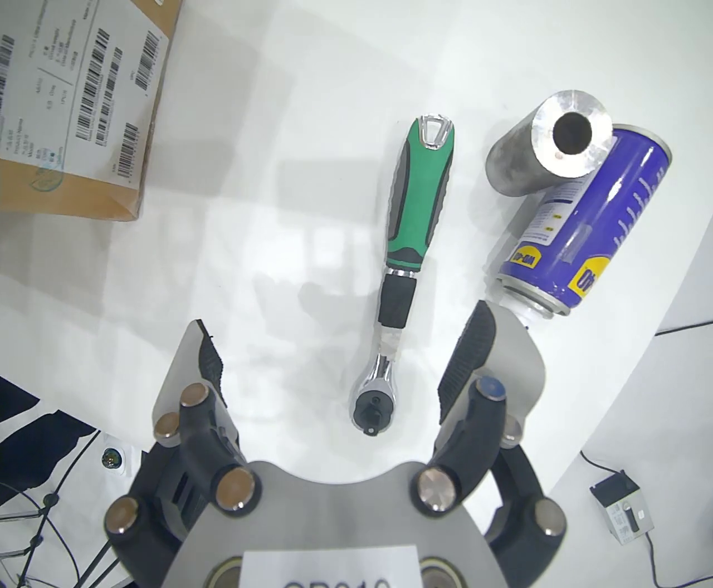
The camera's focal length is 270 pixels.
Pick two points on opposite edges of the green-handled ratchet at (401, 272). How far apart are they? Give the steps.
True size ≈ 18.6 cm
Edge pixels: (369, 434), (434, 115)
Size in the image = √((434 - 369)² + (434 - 115)²) = 326 px
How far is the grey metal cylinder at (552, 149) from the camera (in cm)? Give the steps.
True size ≈ 6.0 cm
Edge pixels: (501, 193), (603, 107)
Size in the image = √((603 - 501)² + (193 - 107)²) = 133 px
Distance = focal length × true size / size in the image = 270 × 6.0 / 133 = 12.2 cm
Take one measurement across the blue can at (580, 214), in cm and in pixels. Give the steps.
True size ≈ 4.4 cm
Edge pixels: (546, 193), (623, 240)
Size in the image = √((623 - 546)² + (240 - 193)²) = 90 px
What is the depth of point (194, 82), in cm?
16.7
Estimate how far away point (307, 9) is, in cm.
15.2
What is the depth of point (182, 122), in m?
0.173
